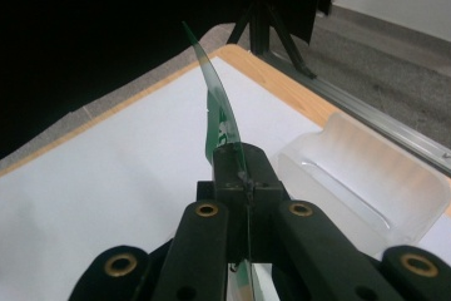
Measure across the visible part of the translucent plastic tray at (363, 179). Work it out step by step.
Actual size: about 15.1 cm
Edges: (302, 134), (426, 232)
Size in pixels = sqrt((426 - 302)^2 + (232 - 134)^2) = 158 px
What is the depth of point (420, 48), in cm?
139.5
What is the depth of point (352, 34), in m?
1.541
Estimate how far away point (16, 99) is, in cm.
106.5
